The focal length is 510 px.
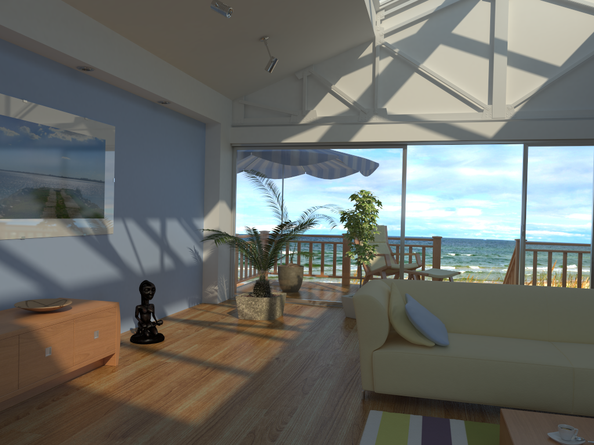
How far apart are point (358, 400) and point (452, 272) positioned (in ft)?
12.7

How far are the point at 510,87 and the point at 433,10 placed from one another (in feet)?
4.12

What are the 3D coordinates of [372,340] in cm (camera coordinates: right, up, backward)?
(45, -71, -308)

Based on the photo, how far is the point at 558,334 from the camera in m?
3.37

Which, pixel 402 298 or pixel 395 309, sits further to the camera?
pixel 402 298

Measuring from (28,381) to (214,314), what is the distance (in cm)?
280

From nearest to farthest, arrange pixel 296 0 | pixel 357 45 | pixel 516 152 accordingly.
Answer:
1. pixel 296 0
2. pixel 357 45
3. pixel 516 152

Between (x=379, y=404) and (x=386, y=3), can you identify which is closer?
(x=379, y=404)

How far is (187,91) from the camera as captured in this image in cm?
536

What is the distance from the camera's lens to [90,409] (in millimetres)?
2883

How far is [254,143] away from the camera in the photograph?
21.3ft

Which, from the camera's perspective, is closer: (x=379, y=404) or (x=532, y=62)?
(x=379, y=404)

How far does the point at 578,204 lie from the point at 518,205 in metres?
6.54

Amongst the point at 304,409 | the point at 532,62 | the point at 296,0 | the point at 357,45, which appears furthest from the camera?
the point at 357,45

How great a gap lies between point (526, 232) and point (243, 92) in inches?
147

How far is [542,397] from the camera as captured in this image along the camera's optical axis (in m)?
2.81

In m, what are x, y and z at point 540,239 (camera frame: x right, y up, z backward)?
(2.70, -0.19, -5.70)

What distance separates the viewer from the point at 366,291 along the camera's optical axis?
3.19 m

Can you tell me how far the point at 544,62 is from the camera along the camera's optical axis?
5.70 metres

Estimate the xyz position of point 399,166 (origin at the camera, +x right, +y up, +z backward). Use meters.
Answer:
(1.22, 0.67, -6.13)

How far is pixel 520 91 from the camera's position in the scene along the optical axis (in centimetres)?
576

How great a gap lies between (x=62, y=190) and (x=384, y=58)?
13.1 ft

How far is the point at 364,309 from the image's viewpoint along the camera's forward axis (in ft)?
10.1
